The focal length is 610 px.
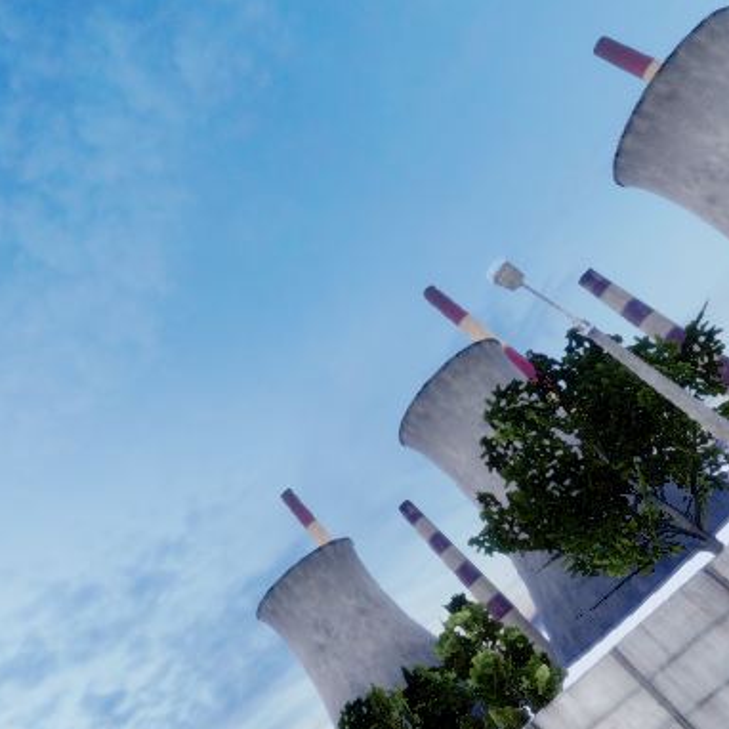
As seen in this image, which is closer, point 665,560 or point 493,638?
point 493,638

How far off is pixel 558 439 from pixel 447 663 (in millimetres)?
8992

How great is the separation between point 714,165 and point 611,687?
86.9m

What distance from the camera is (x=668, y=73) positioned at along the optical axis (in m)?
84.9

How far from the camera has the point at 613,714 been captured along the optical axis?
44.4 ft

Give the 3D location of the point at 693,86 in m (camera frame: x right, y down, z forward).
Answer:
(42.26, -34.80, 83.77)

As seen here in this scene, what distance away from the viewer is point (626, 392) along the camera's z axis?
17978mm

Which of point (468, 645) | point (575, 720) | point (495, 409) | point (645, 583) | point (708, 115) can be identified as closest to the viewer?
point (575, 720)

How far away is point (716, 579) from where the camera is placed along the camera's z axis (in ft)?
41.7

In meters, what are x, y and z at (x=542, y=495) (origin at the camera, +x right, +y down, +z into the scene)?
(4.36, 3.31, 14.78)

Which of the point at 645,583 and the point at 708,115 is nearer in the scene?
the point at 645,583

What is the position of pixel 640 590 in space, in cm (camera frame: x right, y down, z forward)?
(3423, 2861, 7411)

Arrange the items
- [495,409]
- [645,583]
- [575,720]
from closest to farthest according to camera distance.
[575,720] → [495,409] → [645,583]

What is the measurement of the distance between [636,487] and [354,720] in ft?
45.6

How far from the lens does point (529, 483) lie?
14816mm

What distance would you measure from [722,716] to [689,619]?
80.5 inches

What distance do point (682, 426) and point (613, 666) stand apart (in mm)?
7697

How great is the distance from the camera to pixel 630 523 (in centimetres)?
1708

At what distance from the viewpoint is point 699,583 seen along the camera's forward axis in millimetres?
12918

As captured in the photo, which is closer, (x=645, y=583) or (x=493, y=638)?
(x=493, y=638)

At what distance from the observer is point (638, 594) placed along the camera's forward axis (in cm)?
7405

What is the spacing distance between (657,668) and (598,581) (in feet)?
239

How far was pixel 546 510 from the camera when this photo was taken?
15.8 metres
